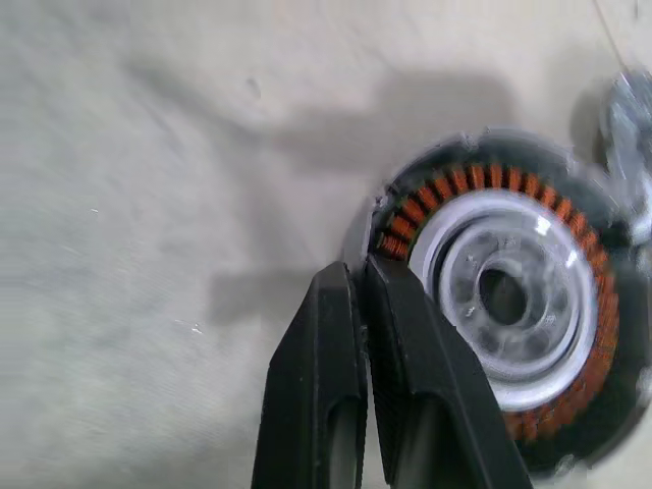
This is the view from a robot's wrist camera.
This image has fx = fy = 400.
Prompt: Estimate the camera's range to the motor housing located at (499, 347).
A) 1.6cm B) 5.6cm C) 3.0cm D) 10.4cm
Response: D) 10.4cm

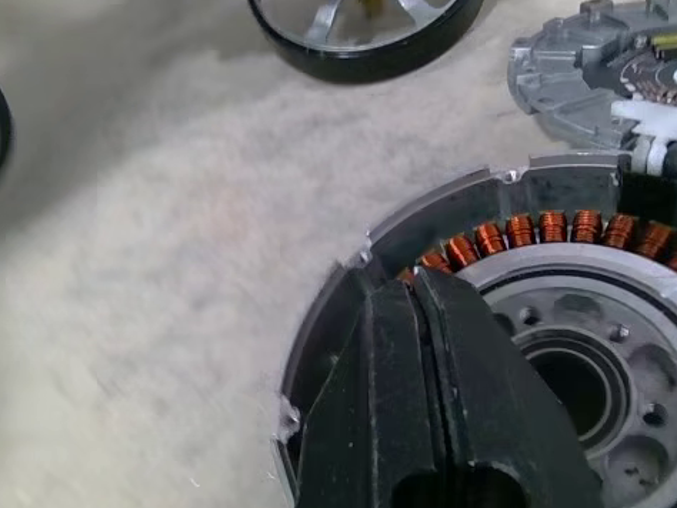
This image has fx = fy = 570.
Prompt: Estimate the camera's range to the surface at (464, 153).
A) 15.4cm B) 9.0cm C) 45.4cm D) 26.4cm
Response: A) 15.4cm

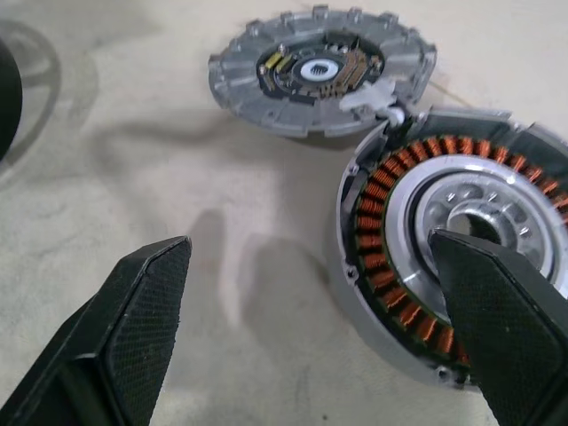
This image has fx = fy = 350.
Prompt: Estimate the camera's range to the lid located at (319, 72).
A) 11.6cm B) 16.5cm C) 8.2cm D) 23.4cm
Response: B) 16.5cm

